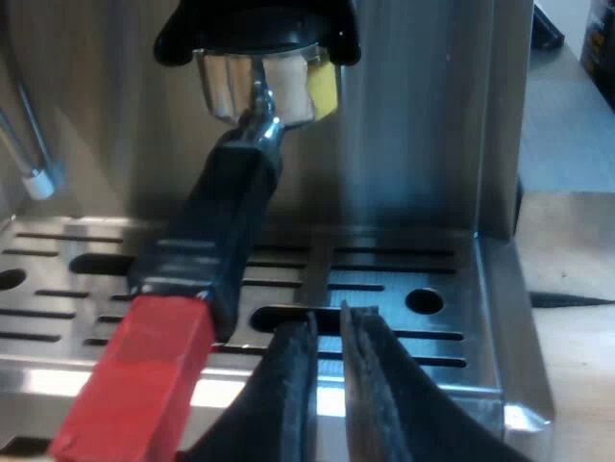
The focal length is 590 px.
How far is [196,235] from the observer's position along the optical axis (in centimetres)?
17.1

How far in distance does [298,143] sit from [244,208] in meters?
0.144

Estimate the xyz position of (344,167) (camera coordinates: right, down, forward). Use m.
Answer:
(0.016, -0.041, 0.328)

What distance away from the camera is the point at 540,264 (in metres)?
0.351

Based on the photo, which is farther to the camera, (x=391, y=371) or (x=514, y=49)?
(x=514, y=49)

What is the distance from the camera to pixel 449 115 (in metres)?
0.303

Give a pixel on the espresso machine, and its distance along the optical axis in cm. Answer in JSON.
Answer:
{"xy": [423, 115], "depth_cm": 30.5}

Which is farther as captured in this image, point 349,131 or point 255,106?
point 349,131

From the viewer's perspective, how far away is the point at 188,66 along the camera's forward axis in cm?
30.5

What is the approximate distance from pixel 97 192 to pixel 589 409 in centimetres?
29.9

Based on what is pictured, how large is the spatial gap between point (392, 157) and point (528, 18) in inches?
3.65

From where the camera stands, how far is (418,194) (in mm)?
331

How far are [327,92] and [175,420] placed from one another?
0.155m

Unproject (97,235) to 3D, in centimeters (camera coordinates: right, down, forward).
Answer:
(-13.0, -0.4, 35.1)

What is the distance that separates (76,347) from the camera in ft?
0.904

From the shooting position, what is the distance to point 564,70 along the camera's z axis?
47.4 centimetres

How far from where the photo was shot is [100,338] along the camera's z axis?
0.919ft
